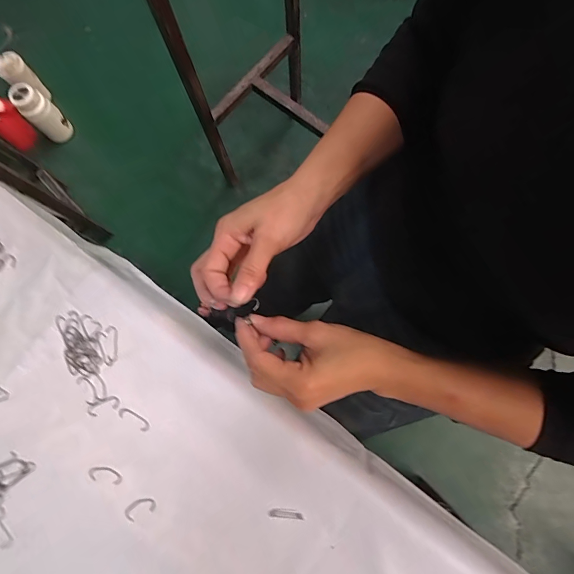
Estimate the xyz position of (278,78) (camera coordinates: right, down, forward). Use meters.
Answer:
(-0.030, -0.752, 1.265)

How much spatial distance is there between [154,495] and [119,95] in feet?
5.110

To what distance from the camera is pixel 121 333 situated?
391mm

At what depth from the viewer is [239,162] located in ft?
4.248

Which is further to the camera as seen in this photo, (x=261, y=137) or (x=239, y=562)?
(x=261, y=137)

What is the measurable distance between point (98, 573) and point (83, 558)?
0.021 metres

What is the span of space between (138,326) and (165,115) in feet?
4.644

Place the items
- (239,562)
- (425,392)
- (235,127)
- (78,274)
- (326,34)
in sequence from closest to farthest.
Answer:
(425,392) < (239,562) < (78,274) < (235,127) < (326,34)

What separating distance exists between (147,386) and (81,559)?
6.75 inches

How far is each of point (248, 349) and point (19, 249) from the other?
328 millimetres

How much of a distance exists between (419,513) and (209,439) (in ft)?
0.776

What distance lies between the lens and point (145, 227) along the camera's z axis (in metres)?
1.456

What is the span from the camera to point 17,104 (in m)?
1.111

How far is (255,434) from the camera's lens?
37.1 cm

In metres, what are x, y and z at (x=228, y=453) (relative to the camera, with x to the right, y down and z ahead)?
(-0.061, 0.177, 0.367)

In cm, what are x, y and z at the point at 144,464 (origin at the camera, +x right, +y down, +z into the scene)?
(-14.9, 18.5, 36.4)

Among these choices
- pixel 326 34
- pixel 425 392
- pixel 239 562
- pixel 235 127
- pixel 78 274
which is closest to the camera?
pixel 425 392

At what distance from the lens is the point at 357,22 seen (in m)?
1.707

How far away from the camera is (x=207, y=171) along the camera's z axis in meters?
1.301

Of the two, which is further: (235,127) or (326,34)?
(326,34)

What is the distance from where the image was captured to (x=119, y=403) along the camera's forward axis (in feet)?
1.238

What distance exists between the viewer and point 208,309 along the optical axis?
3.676 ft

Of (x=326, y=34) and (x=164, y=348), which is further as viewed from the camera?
(x=326, y=34)
